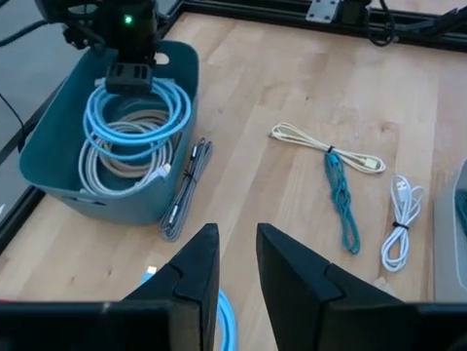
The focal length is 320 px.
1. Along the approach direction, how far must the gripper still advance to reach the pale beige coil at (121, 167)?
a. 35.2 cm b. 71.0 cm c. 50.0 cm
a
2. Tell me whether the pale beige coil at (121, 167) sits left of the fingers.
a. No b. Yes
b
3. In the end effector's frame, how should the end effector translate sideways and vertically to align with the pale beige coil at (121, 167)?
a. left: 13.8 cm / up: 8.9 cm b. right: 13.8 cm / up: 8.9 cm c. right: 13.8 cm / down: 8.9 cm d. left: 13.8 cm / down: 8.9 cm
d
